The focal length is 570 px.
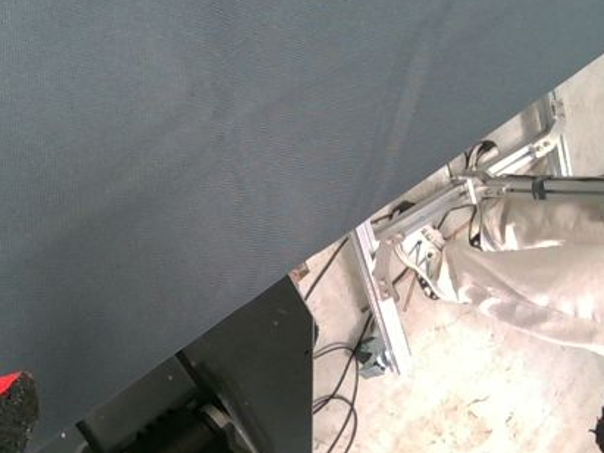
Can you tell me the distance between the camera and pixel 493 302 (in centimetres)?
133.3

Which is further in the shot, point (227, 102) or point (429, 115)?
point (429, 115)

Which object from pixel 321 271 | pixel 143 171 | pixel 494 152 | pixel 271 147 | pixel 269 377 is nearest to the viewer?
pixel 143 171

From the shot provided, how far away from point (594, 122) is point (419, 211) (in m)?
0.83

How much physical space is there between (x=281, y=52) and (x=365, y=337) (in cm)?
121.1

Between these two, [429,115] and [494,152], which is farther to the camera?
[494,152]

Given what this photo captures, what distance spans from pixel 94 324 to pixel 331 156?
0.12 meters

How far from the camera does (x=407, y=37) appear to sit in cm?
27.0

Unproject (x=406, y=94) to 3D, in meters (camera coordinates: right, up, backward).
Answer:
(0.048, 0.060, -0.272)

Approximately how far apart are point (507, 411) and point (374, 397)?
1.752ft

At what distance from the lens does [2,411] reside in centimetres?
8.1

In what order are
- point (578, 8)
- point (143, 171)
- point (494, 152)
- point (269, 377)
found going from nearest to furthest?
point (143, 171)
point (578, 8)
point (269, 377)
point (494, 152)

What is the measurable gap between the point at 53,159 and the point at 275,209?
89 millimetres

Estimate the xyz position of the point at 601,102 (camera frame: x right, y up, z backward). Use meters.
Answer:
(0.923, 0.380, -1.844)

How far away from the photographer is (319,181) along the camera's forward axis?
250 millimetres

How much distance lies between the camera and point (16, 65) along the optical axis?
0.597 feet

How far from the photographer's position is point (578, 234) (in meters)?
1.22

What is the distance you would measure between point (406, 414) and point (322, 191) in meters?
1.37

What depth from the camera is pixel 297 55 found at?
0.785 feet

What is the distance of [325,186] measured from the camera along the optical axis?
25.2cm

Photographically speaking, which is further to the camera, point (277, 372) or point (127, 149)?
point (277, 372)

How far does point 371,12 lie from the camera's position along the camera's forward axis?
25.8 centimetres

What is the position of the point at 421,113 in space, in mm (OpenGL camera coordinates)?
(56, 53, -278)
